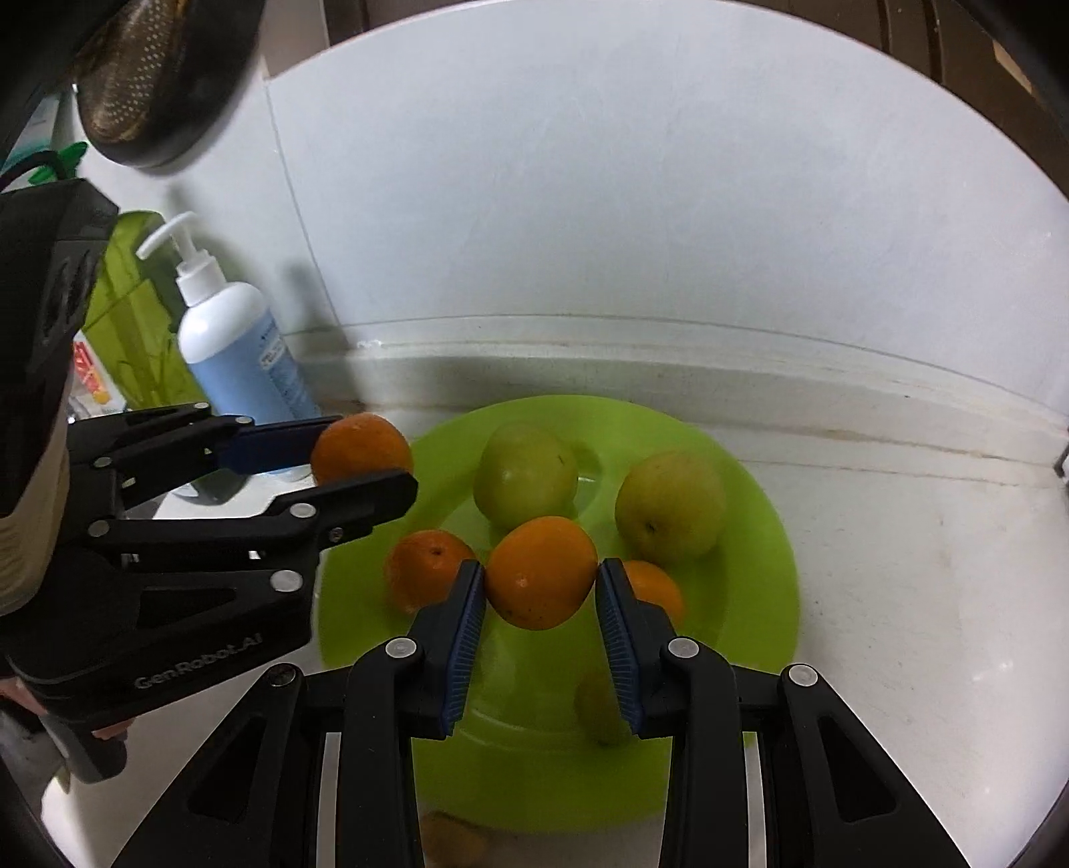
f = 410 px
Prompt: I'm wondering whether the smoother orange is less wide than 2.7 inches. Write 1 for yes and 0 for no.
Response: 1

Prompt: depth from camera for the blue-and-white pump bottle
Response: 6.6 inches

Prompt: Give the 3D distance separating the blue-and-white pump bottle at pixel (234, 348) and the small green fruit at pixel (597, 700).
Response: 9.2 inches

